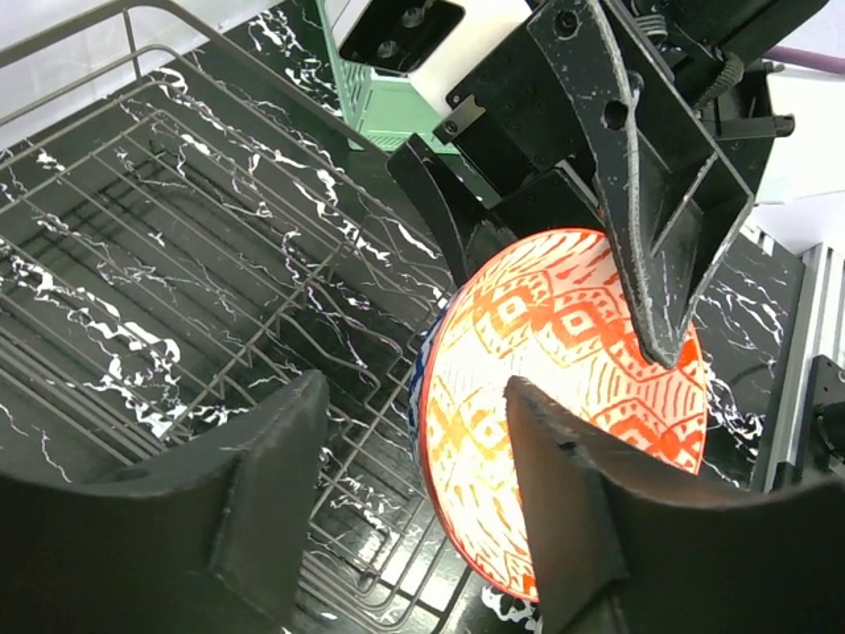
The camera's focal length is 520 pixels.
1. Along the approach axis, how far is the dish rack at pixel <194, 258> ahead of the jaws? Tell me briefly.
Roughly 22.3 cm.
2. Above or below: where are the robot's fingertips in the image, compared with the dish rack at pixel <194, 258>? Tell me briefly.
In the image, the robot's fingertips are below the dish rack at pixel <194, 258>.
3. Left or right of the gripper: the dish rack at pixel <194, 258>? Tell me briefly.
It's left for the dish rack at pixel <194, 258>.
